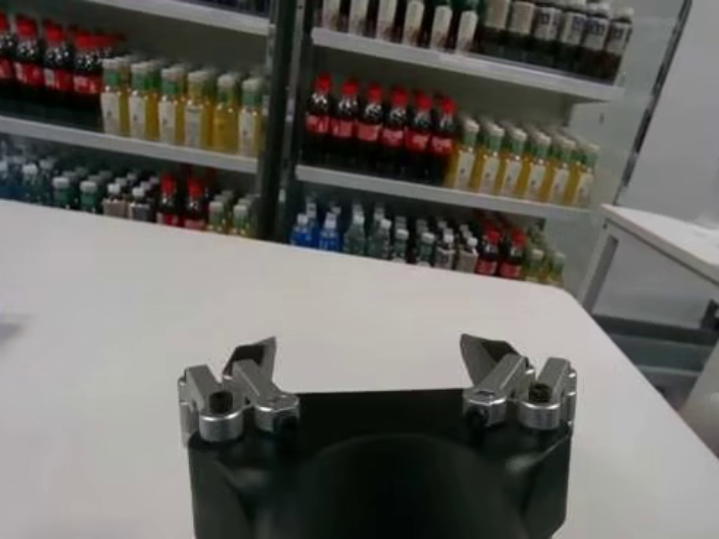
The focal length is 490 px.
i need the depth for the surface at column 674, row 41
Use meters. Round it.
1.2 m
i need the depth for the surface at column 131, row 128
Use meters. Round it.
1.4 m
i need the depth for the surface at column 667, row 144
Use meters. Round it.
2.0 m
